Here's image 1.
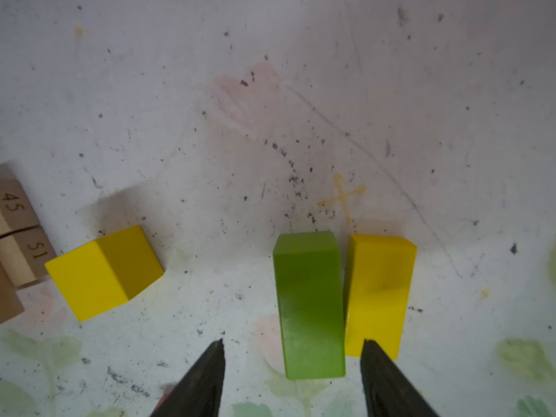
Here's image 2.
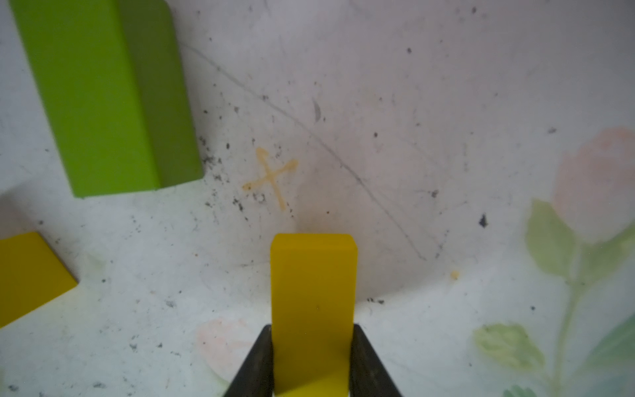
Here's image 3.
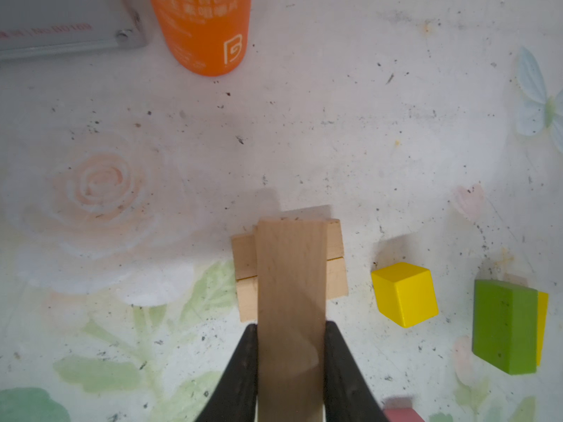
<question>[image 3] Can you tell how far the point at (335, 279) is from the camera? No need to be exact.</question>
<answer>16 cm</answer>
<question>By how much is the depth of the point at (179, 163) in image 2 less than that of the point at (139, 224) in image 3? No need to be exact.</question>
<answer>7 cm</answer>
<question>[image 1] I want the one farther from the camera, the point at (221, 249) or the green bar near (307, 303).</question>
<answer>the point at (221, 249)</answer>
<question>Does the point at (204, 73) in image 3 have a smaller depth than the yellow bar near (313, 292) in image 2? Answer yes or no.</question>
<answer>no</answer>
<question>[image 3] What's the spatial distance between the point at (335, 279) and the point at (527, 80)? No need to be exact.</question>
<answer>27 cm</answer>
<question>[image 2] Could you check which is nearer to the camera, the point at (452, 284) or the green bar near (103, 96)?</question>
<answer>the green bar near (103, 96)</answer>
